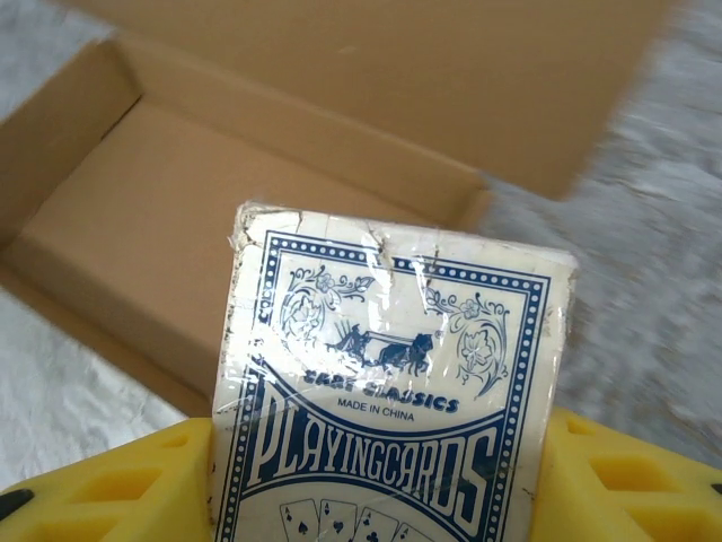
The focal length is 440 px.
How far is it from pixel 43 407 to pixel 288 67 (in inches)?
9.31

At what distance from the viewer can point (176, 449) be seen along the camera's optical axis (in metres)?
0.076

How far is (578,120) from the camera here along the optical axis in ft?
0.530

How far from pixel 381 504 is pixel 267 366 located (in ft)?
0.105

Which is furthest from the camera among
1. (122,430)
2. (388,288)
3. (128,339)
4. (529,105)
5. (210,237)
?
(210,237)

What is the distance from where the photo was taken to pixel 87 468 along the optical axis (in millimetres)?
71

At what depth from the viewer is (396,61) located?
19.1cm

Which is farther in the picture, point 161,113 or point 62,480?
point 161,113

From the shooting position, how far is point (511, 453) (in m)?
0.077

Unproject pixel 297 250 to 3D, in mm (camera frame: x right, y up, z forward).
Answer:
(-12, 4, 84)

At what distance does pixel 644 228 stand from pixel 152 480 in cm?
28.8

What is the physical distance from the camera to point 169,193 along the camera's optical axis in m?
0.304

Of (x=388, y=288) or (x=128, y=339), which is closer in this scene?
(x=388, y=288)

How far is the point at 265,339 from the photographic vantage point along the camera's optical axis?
83mm

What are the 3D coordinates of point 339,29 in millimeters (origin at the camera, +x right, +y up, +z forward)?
(-10, 107, 193)

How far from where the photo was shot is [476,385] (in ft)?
0.255

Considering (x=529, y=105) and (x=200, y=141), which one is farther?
(x=200, y=141)

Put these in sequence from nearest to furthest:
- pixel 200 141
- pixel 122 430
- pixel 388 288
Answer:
pixel 388 288
pixel 122 430
pixel 200 141

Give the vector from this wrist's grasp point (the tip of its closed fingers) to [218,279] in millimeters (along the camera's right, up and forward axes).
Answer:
(-91, 30, 180)

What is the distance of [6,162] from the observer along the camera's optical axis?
279 millimetres

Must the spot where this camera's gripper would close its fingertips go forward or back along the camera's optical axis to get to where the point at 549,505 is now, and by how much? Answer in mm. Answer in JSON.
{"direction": "back", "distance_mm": 23}

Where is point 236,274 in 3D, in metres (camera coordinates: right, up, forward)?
(-0.024, -0.001, 0.085)

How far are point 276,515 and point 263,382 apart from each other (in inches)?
0.95

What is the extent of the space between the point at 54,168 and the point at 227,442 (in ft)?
1.026

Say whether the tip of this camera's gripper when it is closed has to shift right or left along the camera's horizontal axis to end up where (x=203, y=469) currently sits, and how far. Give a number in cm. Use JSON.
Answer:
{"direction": "left", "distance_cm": 2.9}

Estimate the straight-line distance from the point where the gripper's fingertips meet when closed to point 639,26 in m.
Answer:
0.137

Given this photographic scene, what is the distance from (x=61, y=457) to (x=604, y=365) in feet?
0.977
